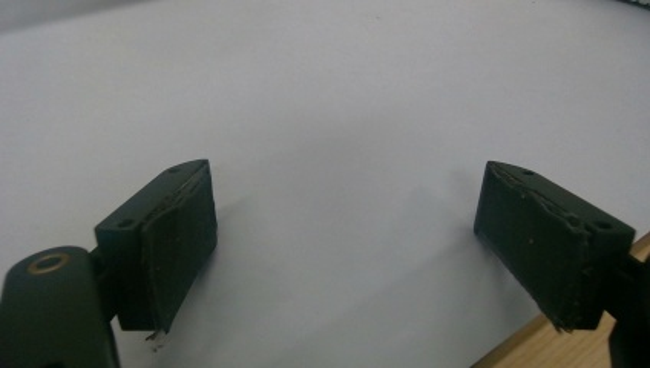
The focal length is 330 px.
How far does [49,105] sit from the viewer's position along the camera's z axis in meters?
0.133

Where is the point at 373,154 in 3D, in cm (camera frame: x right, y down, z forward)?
(1.8, -1.1, 12.3)

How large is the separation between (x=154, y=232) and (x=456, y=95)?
12.7cm

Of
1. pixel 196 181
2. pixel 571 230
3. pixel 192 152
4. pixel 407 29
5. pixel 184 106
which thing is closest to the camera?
pixel 571 230

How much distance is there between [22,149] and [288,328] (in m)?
0.116

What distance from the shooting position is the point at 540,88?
146mm

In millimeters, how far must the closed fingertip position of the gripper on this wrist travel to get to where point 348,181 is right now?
6

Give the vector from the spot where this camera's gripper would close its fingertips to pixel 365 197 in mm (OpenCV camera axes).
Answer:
(4, 2, 2)

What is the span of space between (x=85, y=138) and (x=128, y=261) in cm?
8.8

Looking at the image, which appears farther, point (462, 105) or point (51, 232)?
point (462, 105)

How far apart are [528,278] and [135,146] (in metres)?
0.128

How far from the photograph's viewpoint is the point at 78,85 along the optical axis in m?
0.139

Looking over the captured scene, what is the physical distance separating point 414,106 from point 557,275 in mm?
88

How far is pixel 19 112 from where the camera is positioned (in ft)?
0.427

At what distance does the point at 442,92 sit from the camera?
0.142 meters

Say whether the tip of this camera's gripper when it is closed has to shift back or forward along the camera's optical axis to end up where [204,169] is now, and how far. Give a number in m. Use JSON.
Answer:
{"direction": "back", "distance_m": 0.022}

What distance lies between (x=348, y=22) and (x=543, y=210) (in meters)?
0.138

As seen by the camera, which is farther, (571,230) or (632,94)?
(632,94)

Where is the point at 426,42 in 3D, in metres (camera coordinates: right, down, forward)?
(0.050, -0.069, 0.162)

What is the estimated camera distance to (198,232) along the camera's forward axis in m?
0.084

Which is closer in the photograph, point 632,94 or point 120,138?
point 120,138

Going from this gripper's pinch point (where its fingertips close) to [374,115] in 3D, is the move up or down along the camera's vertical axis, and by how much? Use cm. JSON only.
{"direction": "up", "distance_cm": 2.9}

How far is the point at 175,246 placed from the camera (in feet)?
0.238

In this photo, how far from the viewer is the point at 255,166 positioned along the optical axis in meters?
0.119

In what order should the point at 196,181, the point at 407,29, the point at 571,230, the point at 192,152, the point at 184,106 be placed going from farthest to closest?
the point at 407,29, the point at 184,106, the point at 192,152, the point at 196,181, the point at 571,230

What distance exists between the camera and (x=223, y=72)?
0.477 ft

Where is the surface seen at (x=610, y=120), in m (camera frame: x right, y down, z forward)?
(0.118, -0.026, 0.136)
